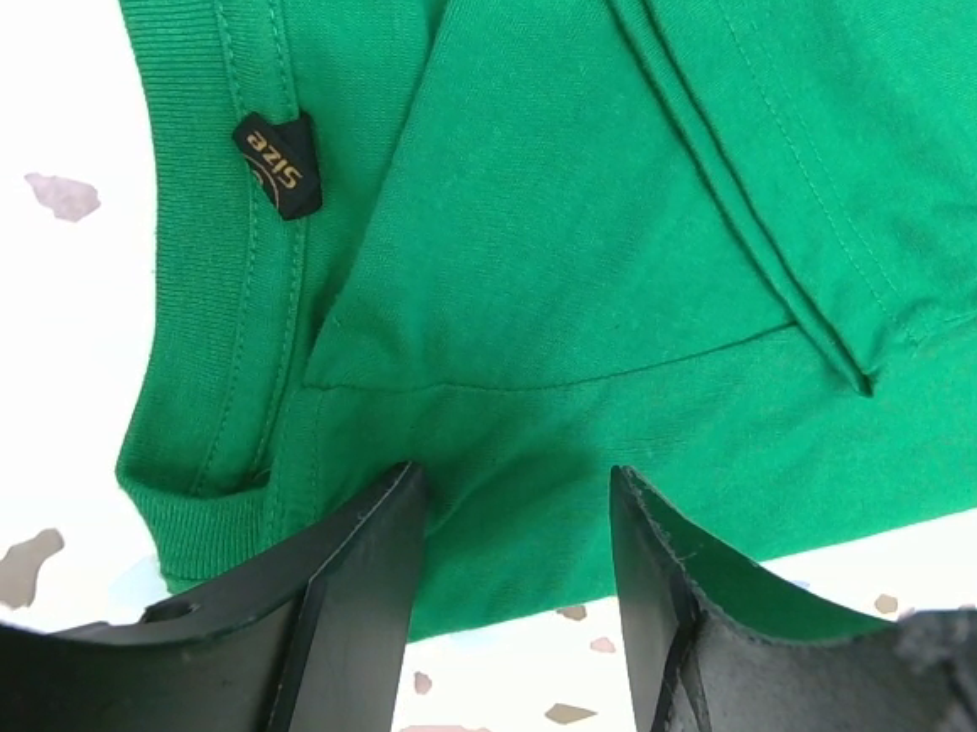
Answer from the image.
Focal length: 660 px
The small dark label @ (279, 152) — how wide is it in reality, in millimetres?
12 millimeters.
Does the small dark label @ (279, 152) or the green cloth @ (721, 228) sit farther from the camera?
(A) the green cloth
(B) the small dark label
A
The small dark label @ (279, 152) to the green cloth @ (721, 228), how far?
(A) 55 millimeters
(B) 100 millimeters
B
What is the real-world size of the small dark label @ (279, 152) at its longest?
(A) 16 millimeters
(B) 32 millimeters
A
